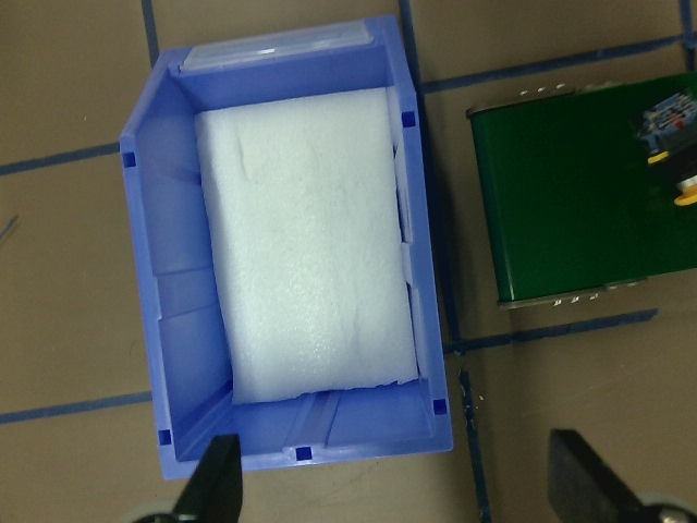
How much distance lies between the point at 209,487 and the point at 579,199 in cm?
36.3

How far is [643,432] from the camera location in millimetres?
465

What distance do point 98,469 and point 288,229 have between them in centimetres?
30.6

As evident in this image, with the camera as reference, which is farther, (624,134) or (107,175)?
(107,175)

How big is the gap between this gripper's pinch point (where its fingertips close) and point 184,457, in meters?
0.24

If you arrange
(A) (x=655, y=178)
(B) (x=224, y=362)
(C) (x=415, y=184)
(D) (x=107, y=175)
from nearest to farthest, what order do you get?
(C) (x=415, y=184) < (A) (x=655, y=178) < (B) (x=224, y=362) < (D) (x=107, y=175)

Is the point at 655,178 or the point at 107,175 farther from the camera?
the point at 107,175

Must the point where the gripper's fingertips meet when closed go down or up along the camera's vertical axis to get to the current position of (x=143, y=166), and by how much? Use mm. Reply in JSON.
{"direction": "up", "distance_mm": 125}

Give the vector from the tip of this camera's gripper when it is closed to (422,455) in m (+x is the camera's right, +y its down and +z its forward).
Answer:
(0.054, 0.124, 0.317)

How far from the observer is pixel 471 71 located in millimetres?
464

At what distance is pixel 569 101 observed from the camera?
0.39 m

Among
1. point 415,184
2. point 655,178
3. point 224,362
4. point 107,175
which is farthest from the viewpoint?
point 107,175

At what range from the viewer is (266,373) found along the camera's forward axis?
0.45 metres

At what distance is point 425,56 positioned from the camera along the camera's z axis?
18.33 inches

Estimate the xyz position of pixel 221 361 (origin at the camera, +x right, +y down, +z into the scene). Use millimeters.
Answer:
(-115, 87, 449)

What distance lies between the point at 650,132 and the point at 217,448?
398mm

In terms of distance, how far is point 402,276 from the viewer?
442 mm

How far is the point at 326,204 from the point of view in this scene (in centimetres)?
44.5

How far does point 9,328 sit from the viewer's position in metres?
0.50

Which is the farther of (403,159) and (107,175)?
(107,175)

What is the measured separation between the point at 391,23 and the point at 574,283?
0.25m

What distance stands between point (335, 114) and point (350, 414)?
9.97 inches

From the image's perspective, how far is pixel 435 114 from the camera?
1.532 ft

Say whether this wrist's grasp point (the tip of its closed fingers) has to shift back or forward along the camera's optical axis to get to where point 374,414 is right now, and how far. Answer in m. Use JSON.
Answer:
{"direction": "forward", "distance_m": 0.229}

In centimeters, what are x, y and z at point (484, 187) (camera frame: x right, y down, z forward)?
(10.6, -6.1, 40.6)

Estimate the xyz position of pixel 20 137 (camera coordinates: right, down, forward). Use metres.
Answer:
(-0.323, -0.123, 0.491)

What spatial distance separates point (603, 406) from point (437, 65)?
351mm
